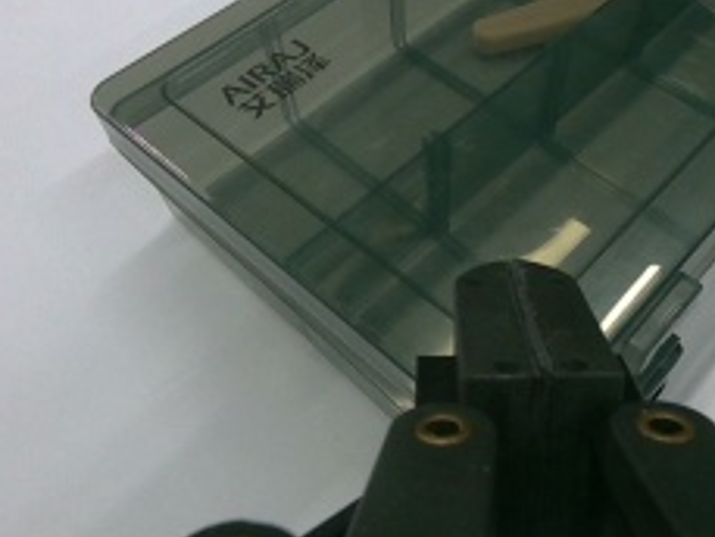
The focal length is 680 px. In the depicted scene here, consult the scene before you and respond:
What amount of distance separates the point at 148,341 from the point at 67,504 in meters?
0.043

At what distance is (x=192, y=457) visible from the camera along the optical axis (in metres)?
0.172

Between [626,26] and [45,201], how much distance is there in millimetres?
186

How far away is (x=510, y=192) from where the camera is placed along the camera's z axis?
201 mm

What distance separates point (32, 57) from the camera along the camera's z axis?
0.255m

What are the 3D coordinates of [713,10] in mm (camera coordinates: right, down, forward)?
(130, -95, 232)

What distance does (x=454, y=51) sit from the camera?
0.235 meters

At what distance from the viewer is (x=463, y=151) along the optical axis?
0.178 meters

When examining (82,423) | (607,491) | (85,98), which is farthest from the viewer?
(85,98)

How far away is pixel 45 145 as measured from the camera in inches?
9.13

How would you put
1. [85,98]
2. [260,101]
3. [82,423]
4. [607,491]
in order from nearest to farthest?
[607,491] < [82,423] < [260,101] < [85,98]

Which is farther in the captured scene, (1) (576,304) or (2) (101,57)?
(2) (101,57)

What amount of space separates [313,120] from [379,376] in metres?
0.107

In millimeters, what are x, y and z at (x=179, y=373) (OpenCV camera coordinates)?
(-45, 27, 185)

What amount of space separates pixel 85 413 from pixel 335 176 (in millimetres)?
94

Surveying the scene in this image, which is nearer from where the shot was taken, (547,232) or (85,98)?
(547,232)

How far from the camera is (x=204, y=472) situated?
170mm

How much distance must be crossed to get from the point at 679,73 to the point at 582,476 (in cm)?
18.8

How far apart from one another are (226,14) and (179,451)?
0.380ft

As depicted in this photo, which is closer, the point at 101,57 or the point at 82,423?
the point at 82,423

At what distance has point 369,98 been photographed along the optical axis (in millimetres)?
227

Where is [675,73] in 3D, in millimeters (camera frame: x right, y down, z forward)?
(109, -67, 220)

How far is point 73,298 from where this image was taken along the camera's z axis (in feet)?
0.658
